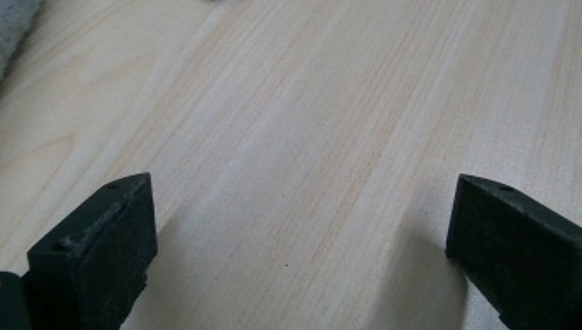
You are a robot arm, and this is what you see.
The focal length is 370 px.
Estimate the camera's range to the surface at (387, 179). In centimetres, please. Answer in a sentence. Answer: The distance between the lens and the surface at (387, 179) is 11.7cm.
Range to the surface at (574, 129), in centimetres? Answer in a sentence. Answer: Relative to the camera, the surface at (574, 129) sits at a depth of 13.0cm.
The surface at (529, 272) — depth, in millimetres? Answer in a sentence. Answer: From where the picture was taken, the surface at (529, 272) is about 72mm away.
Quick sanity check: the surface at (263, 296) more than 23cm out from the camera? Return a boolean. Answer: false
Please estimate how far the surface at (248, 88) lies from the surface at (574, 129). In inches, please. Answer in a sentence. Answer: Going straight from the surface at (248, 88) to the surface at (574, 129) covers 4.4in.
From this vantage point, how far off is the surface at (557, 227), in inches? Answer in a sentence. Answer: The surface at (557, 227) lies at roughly 2.7in from the camera.
